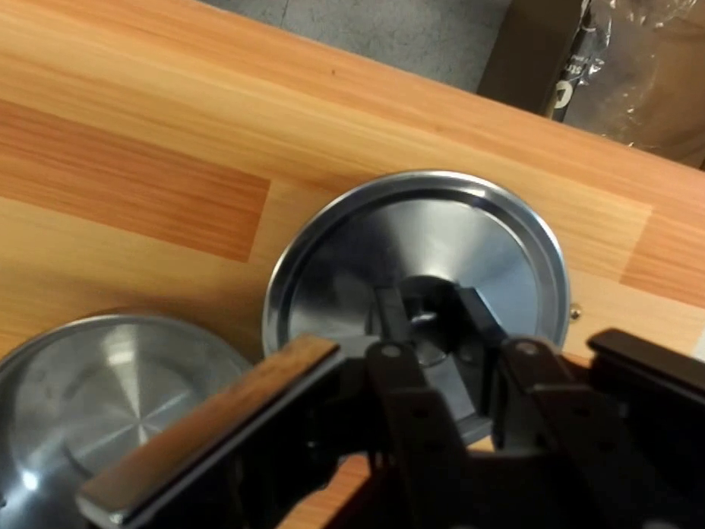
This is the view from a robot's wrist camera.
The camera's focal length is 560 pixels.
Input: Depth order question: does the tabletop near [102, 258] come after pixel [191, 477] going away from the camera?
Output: yes
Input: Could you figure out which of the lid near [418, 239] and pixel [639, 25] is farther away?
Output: Farther: pixel [639, 25]
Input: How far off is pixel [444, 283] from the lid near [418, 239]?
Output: I get 16mm.
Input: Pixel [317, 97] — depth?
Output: Pixel [317, 97] sits about 182mm away.
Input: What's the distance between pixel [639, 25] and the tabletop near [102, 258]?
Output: Best guess: 720mm.
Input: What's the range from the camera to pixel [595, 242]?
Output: I'd say 204mm.
